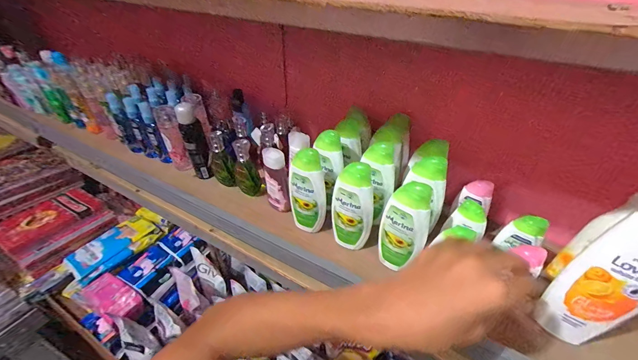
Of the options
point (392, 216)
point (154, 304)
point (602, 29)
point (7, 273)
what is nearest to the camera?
point (602, 29)

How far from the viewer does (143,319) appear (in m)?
0.746

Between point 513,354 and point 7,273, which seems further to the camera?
point 7,273

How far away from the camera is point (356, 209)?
42.6cm

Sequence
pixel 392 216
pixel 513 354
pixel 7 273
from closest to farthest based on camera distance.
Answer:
pixel 513 354
pixel 392 216
pixel 7 273

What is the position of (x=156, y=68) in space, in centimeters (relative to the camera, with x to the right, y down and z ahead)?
(-45.6, -31.3, 78.3)

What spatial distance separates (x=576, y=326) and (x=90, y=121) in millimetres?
1093

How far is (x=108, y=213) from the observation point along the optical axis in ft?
2.998

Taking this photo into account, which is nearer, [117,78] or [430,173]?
[430,173]

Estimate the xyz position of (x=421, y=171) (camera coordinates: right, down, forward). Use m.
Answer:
(0.155, -0.013, 0.424)

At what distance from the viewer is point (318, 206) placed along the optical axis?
47.1 cm

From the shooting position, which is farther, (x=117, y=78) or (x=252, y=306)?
(x=117, y=78)

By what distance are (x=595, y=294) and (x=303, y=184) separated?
38.7 centimetres

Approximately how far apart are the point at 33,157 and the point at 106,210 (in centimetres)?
30.1

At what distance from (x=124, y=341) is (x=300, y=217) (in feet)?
1.693

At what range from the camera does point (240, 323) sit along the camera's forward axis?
1.007 feet

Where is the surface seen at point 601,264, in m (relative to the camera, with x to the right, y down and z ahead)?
(0.313, 0.094, 0.308)

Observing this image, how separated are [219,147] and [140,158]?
0.311 meters

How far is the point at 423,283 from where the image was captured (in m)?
0.226

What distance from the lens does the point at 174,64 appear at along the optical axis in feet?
2.627

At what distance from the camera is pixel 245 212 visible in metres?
0.601

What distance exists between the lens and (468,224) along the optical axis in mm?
412

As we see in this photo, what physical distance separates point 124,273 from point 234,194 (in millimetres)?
426
